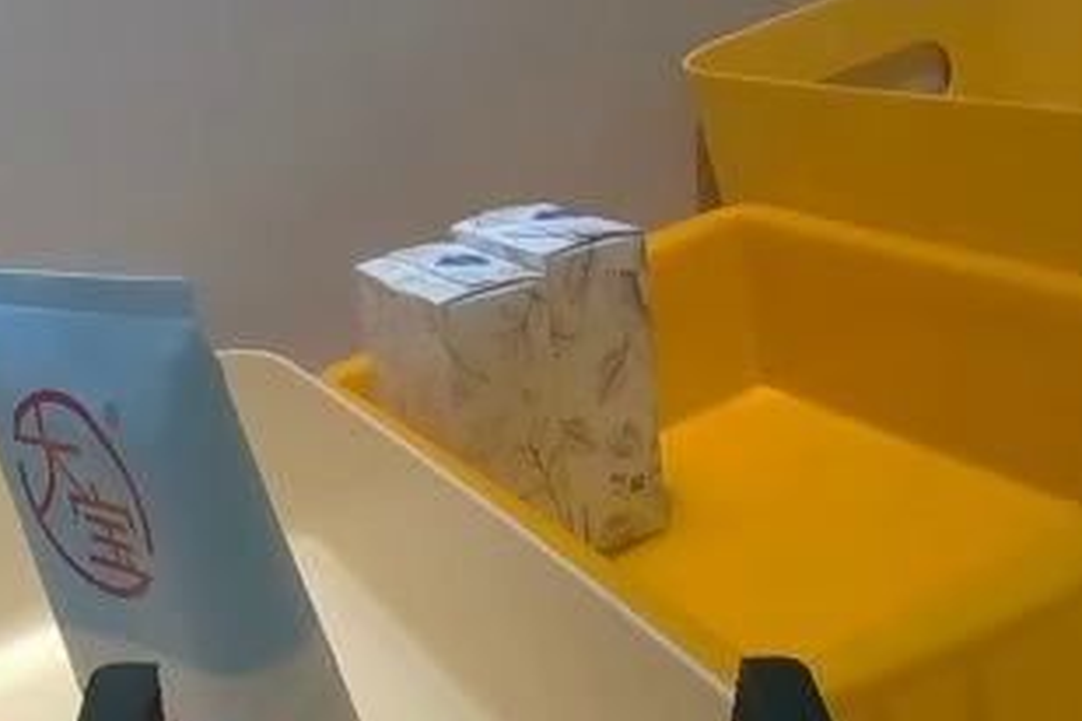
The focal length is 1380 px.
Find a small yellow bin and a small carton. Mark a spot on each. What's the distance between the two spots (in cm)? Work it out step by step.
Small yellow bin: pixel (1024, 498), depth ≈ 40.4 cm
Small carton: pixel (604, 453), depth ≈ 41.4 cm
Difference across the image ≈ 12.3 cm
Depth difference = 41.4 - 40.4 = 1.0 cm
Total distance = √(difference across the image² + depth difference²) = √(12.3² + 1.0²) = 12.3 cm
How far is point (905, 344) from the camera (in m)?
0.431
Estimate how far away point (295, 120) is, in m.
0.476
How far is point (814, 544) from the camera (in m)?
0.412
